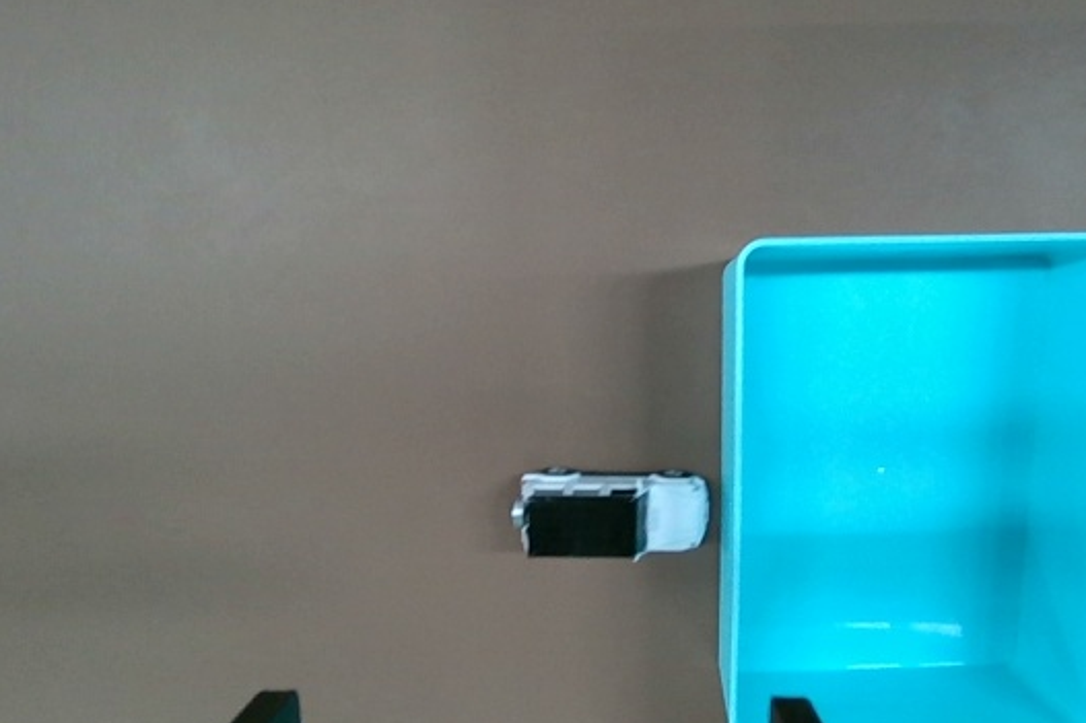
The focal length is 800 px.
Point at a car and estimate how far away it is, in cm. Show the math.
Location: (611, 515)
Edges: (511, 513), (709, 517)
Size in the image = √((709 - 511)² + (517 - 513)²) = 198 px
Physical size ≈ 11.9 cm
Depth = focal length × physical size / size in the image = 800 × 11.9 / 198 = 48.1 cm
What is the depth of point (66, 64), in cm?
44.7
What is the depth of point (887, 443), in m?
0.498
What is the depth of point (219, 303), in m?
0.470
